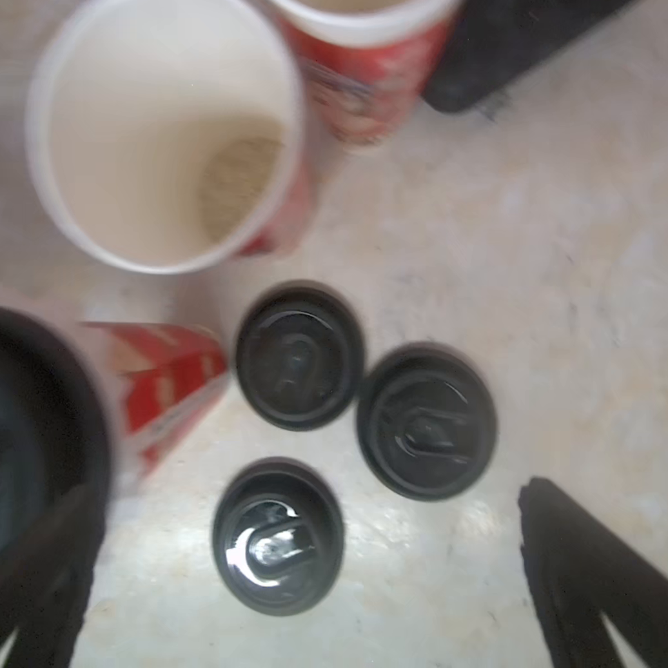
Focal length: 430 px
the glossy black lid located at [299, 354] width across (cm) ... 8.4
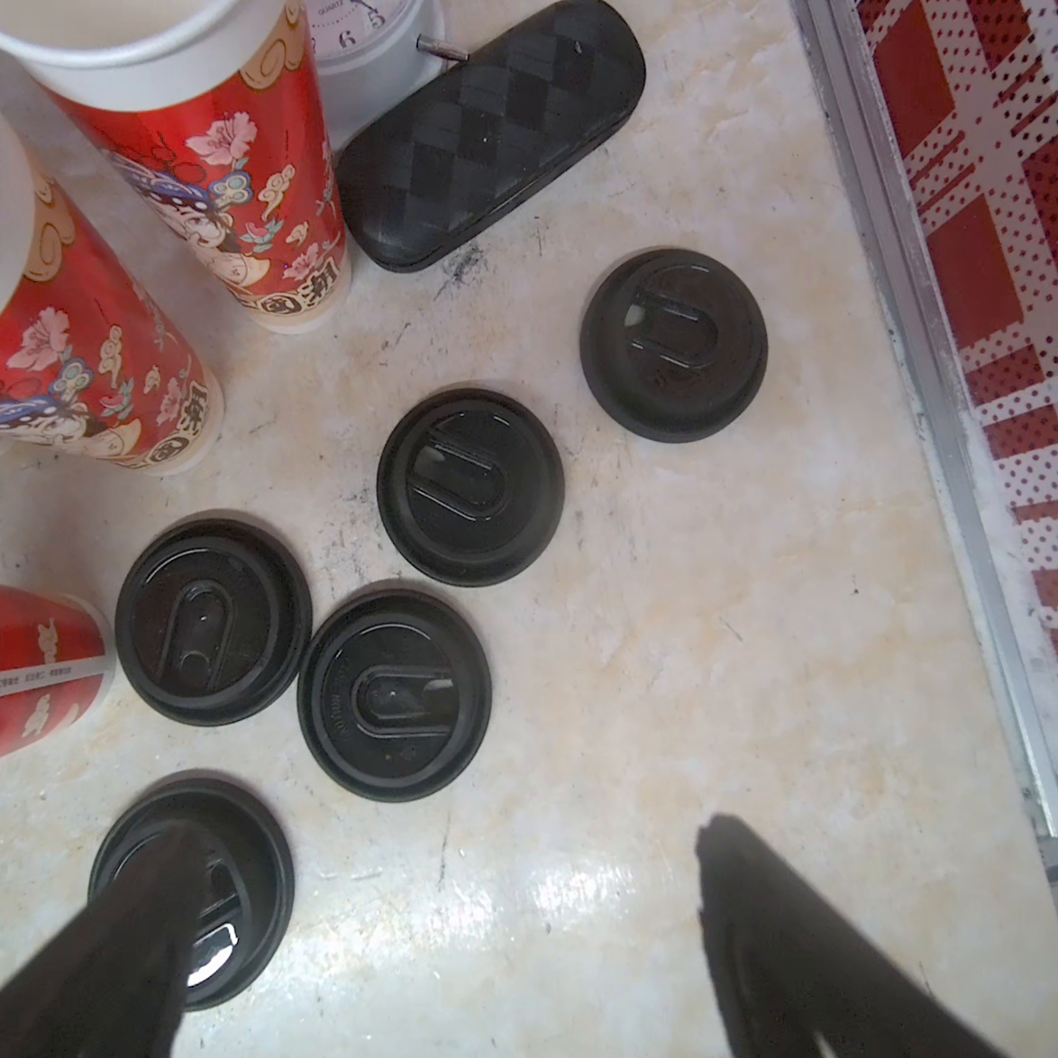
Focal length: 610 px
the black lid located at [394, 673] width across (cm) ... 8.7
